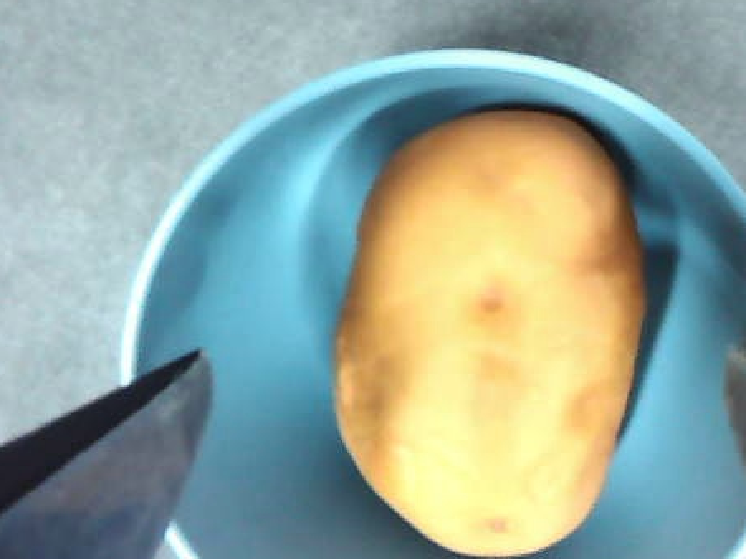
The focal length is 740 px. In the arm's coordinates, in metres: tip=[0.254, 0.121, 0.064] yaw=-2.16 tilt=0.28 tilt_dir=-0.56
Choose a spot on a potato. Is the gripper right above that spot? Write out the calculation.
Potato: pixel (488, 328)
Going straight down, the gripper lands at: (480, 369)
Offset right in the image: about 0.001 m
Offset up in the image: about 0.009 m
Image right, in the arm's axes = (cos(yaw), sin(yaw)) = (cos(-2.16), sin(-2.16)) = (-0.556, -0.831)
Image up, in the arm's axes = (-sin(yaw), cos(yaw)) = (0.831, -0.556)
Move = offset right * image right + offset up * image up = 0.001 * (-0.556, -0.831) + 0.009 * (0.831, -0.556) = (0.007, -0.006) m
Goal = tip + move = (0.254, 0.121) + (0.007, -0.006) = (0.261, 0.115) m
Distance to move = sqrt(0.007^2 + (-0.006)^2) = 0.009 m
Lined up (within 0.02 m)? 0.009 < 0.02, so yes
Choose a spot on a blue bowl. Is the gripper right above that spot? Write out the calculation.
Blue bowl: pixel (252, 245)
Going straight down, the gripper lands at: (480, 369)
Offset right in the image: about -0.047 m
Offset up in the image: about 0.019 m
Image right, in the arm's axes = (cos(yaw), sin(yaw)) = (cos(-2.16), sin(-2.16)) = (-0.556, -0.831)
Image up, in the arm's axes = (-sin(yaw), cos(yaw)) = (0.831, -0.556)
Move = offset right * image right + offset up * image up = -0.047 * (-0.556, -0.831) + 0.019 * (0.831, -0.556) = (0.042, 0.028) m
Goal = tip + move = (0.254, 0.121) + (0.042, 0.028) = (0.296, 0.149) m
Distance to move = sqrt(0.042^2 + 0.028^2) = 0.050 m
Lined up (within 0.02 m)? 0.050 >= 0.02, so no
